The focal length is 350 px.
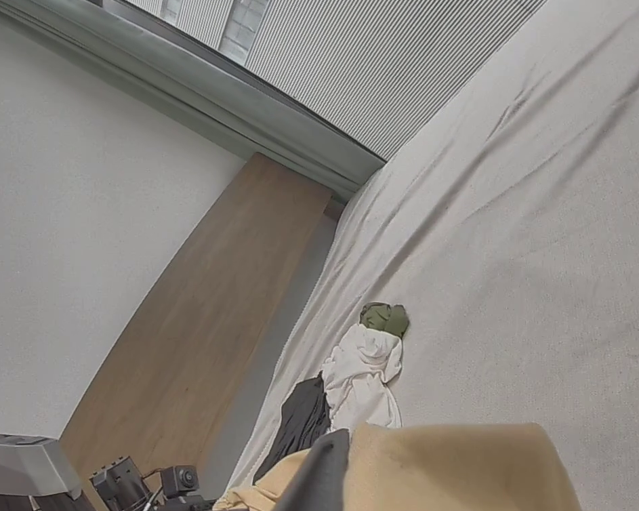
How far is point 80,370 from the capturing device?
3.038 ft

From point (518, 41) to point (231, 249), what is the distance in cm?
111.7

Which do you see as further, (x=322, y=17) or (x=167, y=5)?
(x=167, y=5)

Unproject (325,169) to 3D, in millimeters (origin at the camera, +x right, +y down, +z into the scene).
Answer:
(23, -364, 1458)

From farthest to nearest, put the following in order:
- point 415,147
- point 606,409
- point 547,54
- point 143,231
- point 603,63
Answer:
point 143,231 > point 415,147 > point 547,54 > point 603,63 > point 606,409

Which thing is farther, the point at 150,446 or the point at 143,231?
the point at 143,231

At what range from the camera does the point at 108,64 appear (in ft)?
4.36

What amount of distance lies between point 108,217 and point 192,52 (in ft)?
2.55

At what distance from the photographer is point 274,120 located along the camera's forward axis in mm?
1330

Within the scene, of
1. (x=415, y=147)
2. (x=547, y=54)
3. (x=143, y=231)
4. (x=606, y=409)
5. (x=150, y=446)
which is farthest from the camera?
(x=143, y=231)

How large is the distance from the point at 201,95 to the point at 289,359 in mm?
1072

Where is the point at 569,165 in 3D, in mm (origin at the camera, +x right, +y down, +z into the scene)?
(309, -112, 364)

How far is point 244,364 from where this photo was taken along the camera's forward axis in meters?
1.08

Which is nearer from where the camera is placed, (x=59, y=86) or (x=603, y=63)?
(x=603, y=63)

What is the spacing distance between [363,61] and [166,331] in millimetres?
1158

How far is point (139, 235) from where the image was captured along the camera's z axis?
121.0cm

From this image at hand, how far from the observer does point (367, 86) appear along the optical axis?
4.141 ft

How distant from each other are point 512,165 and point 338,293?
57.1 cm

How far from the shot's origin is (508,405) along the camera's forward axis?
0.29 metres

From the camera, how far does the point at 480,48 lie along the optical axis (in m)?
0.99

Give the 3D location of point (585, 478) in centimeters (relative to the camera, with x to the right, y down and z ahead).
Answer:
(18.8, 16.2, 18.3)

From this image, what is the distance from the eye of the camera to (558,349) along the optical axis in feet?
0.88

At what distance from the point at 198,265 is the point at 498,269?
100.7 cm
